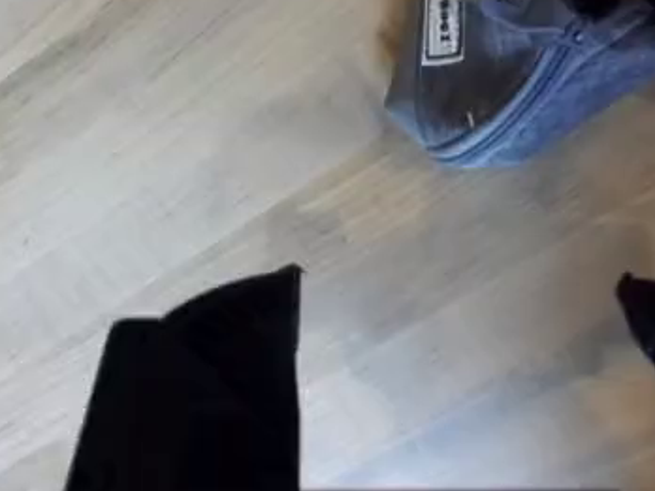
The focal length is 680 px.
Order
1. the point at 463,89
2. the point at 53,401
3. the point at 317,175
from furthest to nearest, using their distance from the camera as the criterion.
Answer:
the point at 53,401 > the point at 317,175 > the point at 463,89

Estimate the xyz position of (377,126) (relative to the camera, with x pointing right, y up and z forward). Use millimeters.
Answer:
(25, 61, 353)

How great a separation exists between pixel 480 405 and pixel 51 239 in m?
0.25

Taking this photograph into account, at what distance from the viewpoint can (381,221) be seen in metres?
0.36

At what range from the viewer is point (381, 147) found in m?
0.35

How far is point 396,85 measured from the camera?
33.8 cm

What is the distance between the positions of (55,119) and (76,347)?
0.13 metres

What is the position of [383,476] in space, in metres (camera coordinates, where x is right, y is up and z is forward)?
(0.030, -0.126, 0.373)

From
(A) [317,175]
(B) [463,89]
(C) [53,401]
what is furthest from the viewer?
(C) [53,401]

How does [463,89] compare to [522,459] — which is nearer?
[463,89]

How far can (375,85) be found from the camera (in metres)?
0.35

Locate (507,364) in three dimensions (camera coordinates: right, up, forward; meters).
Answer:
(0.093, -0.062, 0.360)

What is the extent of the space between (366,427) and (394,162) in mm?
143

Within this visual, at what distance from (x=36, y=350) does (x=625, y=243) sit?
32.2 cm

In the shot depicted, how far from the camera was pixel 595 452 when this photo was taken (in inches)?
14.15

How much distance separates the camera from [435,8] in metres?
0.30

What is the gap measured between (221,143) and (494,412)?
202 mm

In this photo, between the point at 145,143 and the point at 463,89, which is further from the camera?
the point at 145,143

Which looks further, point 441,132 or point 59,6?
point 59,6

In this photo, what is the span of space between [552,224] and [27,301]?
28.8 cm

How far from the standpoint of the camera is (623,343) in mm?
352

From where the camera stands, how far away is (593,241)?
34.9 cm

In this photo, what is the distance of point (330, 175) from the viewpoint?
1.175 feet
